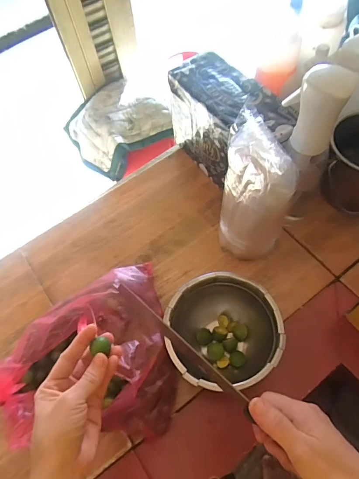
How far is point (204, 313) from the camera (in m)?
0.459
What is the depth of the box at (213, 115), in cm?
62.1
